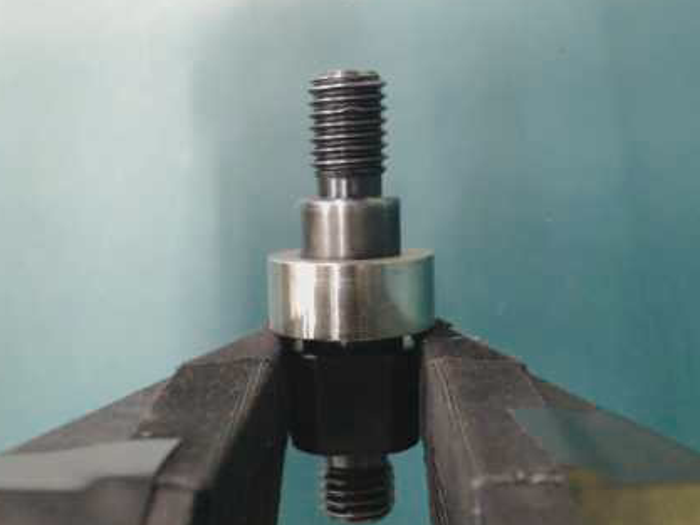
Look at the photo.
Estimate the real-world distance between pixel column 311, row 337 and pixel column 269, row 36. 10.7 cm
Is pixel column 548, row 14 further back in the scene than pixel column 311, row 337? yes
Depth estimate for pixel column 163, row 93, please. 23.6 cm
What's the range from the camera to pixel column 269, row 36? 23.3 cm
From pixel column 487, row 314, how far is pixel column 163, row 93? 8.4 cm
